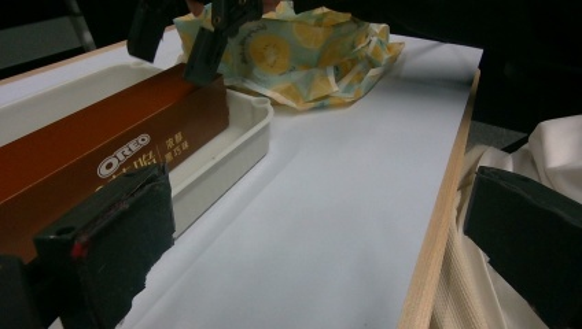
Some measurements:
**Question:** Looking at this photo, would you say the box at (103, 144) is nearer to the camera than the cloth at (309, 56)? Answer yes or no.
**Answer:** yes

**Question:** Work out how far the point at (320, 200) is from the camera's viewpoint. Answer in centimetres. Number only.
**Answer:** 22.4

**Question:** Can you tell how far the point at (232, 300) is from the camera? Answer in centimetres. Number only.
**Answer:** 16.5

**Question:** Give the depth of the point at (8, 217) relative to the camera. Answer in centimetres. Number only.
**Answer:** 15.4

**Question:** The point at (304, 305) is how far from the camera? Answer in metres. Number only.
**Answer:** 0.164

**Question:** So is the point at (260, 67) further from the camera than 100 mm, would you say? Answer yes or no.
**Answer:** yes

